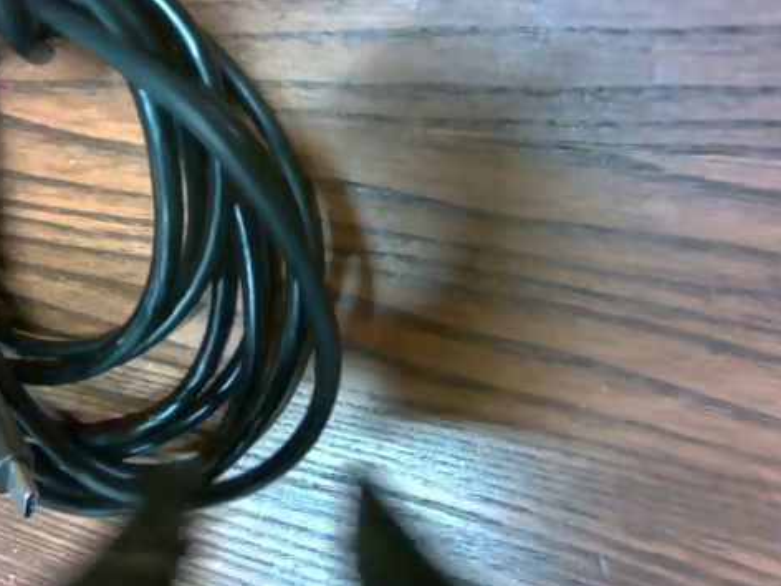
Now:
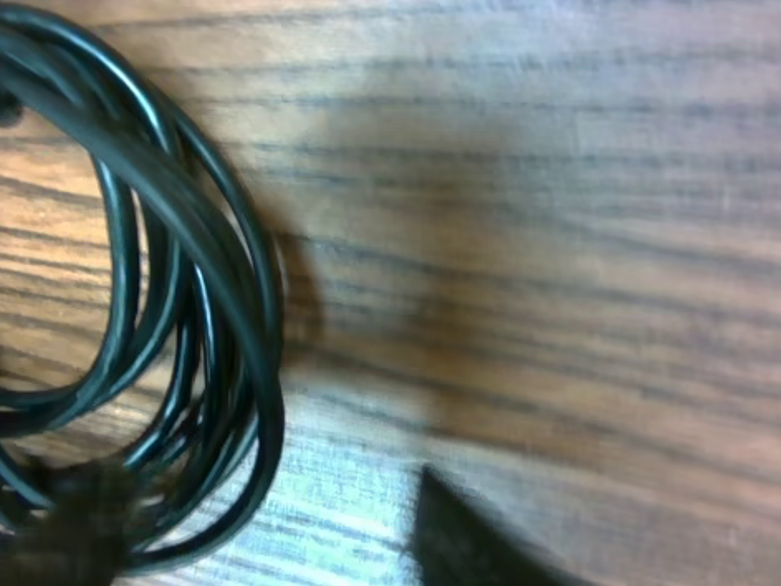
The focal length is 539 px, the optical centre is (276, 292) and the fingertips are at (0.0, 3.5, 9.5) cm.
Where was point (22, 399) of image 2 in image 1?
[59, 349]
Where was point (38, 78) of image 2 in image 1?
[74, 5]
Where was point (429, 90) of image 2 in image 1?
[487, 16]
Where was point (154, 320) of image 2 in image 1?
[190, 268]
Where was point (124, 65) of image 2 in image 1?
out of view
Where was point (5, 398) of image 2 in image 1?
[42, 348]
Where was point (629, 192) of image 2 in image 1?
[709, 125]
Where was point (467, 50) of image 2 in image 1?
out of view
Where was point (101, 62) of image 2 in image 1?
out of view
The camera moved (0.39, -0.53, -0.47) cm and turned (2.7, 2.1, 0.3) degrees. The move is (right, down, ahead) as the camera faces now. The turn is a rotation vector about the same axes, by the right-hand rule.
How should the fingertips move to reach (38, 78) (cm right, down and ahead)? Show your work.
In image 1: (74, 5)
Lens distortion: small
Without the rotation = (74, 5) rotated by (-2.7, -2.1, -0.3) degrees = (55, 34)
Shift in y = 34 - 78 = -44 px
Pixels from centre = 34 - 292 = -258 px
Depth = (focal length * move down - pixels from centre * move ahead) / shift = (539 * (-0.53) - (-258) * (-0.47)) / (-44) = (-285.67 - 121.26) / (-44) = -406.93 / (-44) = 9.2 cm
Right of the camera = (x - centre x) * depth / focal length = (38 - 276) * 9.2 / 539 = -4.1 cm
Down from the camera = (y - centre y) * depth / focal length = (78 - 292) * 9.2 / 539 = -3.7 cm
From the fingertips = (right, down, depth) - fingertips = (-4.1, -3.7, 9.2) - (0.0, 3.5, 9.5) = (-4.1, -7.2, -0.3) cm
Between the fingers? no
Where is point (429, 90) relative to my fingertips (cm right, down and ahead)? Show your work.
In image 1: (487, 16)
Lens distortion: small
Without the rotation = (487, 16) rotated by (-2.7, -2.1, -0.3) degrees = (459, 50)
Shift in y = 50 - 90 = -40 px
Pixels from centre = 50 - 292 = -242 px
Depth = (focal length * move down - pixels from centre * move ahead) / shift = (539 * (-0.53) - (-242) * (-0.47)) / (-40) = (-285.67 - 113.74) / (-40) = -399.41 / (-40) = 10.0 cm
Right of the camera = (x - centre x) * depth / focal length = (429 - 276) * 10.0 / 539 = 2.8 cm
Down from the camera = (y - centre y) * depth / focal length = (90 - 292) * 10.0 / 539 = -3.7 cm
From the fingertips = (right, down, depth) - fingertips = (2.8, -3.7, 10.0) - (0.0, 3.5, 9.5) = (2.8, -7.2, 0.5) cm
Between the fingers? no
